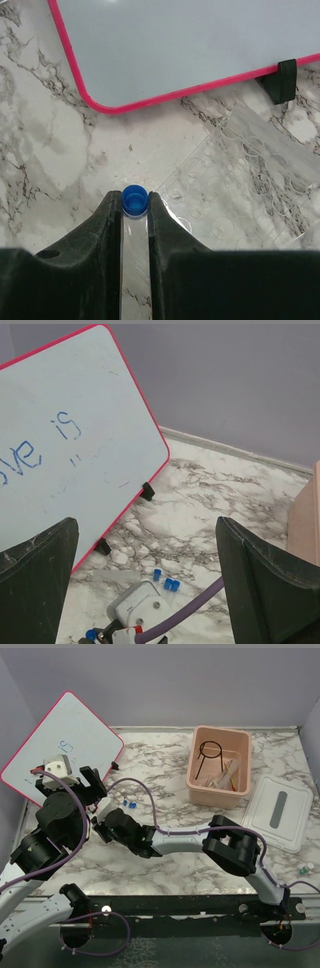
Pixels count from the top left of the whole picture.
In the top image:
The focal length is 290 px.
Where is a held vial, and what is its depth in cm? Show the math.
Pixel: (135, 200)
Endpoints: (135, 184), (135, 219)
Size in the image = 219 - 184 = 35 px
Actual size ≈ 1.6 cm
Depth = focal length * actual size / size in the image = 290 * 1.6 / 35 = 13.3 cm
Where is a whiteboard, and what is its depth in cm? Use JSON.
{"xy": [235, 40], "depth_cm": 21.2}
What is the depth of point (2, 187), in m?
0.231
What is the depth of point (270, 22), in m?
0.209
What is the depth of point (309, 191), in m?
0.215
